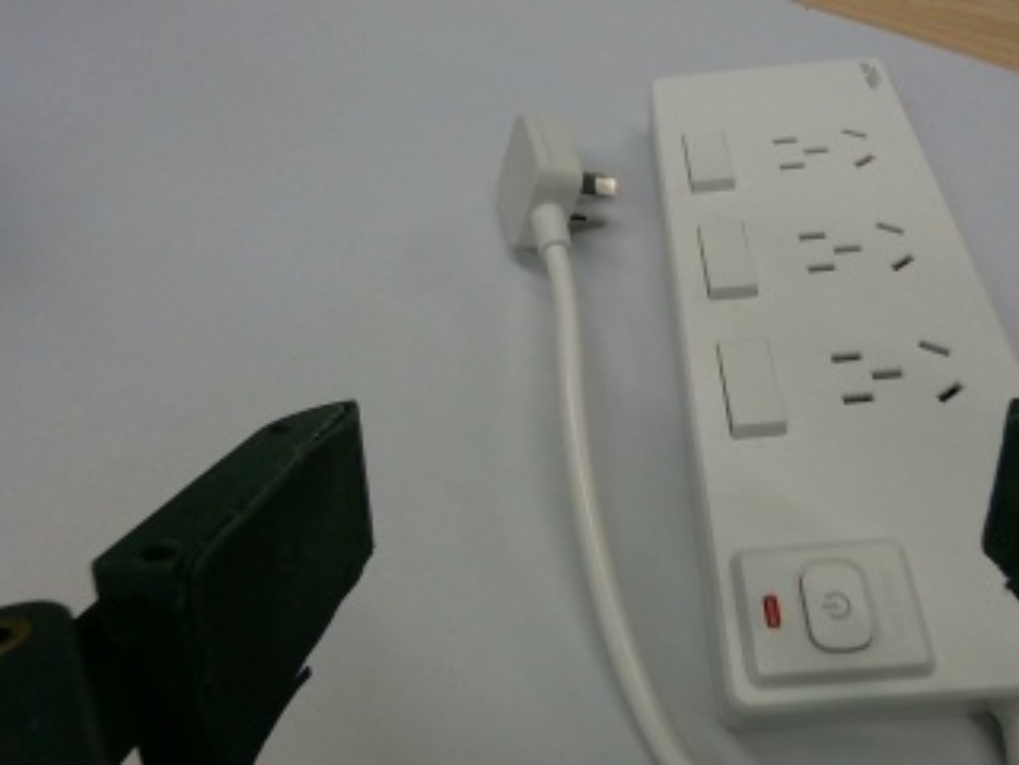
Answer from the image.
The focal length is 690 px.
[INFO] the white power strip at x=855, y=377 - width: 8.6 centimeters
